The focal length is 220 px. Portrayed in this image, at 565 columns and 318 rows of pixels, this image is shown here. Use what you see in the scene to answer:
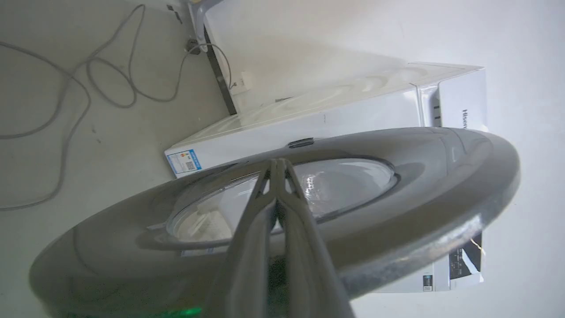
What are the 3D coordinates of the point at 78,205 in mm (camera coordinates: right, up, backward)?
(-462, -119, -473)

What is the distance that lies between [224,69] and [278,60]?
0.933ft

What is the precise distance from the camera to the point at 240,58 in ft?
3.588

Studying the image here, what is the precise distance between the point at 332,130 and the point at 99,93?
63.0 cm

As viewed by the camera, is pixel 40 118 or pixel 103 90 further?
pixel 103 90

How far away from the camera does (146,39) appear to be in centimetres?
71.5

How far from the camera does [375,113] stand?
55.3cm

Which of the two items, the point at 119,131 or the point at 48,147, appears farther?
the point at 119,131

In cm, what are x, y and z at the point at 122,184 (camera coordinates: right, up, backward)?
(-42.7, -8.4, -57.0)

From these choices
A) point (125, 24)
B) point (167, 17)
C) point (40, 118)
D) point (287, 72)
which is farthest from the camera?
point (287, 72)

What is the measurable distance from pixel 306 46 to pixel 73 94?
34.11 inches

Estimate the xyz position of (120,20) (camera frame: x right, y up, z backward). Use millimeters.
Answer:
(-495, 411, -639)

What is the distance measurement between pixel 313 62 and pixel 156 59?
0.648m

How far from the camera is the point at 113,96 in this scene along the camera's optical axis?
23.08 inches

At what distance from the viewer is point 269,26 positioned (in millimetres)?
1010

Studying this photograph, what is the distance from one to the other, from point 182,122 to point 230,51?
1.693ft

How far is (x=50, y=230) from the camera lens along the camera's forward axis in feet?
1.369

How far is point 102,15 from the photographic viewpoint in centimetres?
58.8

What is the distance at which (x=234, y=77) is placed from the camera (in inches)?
44.38

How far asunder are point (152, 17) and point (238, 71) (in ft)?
1.445

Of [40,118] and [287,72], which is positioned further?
[287,72]

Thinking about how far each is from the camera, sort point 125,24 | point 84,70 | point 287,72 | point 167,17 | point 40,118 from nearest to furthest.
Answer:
point 40,118, point 84,70, point 125,24, point 167,17, point 287,72

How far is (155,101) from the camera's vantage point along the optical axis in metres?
0.710
